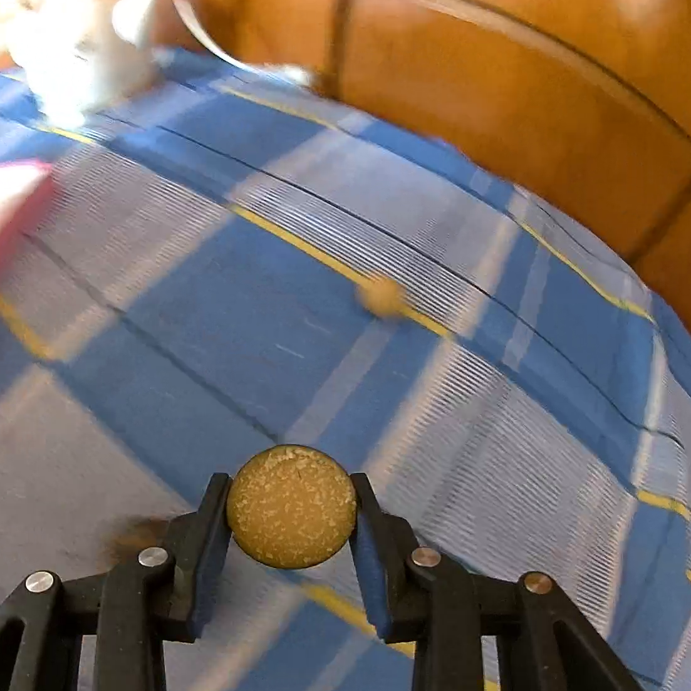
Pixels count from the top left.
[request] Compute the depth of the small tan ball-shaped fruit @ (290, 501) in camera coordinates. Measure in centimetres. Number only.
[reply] 9.8
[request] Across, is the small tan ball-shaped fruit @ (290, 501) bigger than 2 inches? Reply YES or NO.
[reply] NO
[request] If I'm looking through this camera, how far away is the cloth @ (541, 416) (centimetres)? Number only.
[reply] 19.6
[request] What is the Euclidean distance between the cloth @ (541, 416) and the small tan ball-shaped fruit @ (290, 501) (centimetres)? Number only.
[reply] 18.1
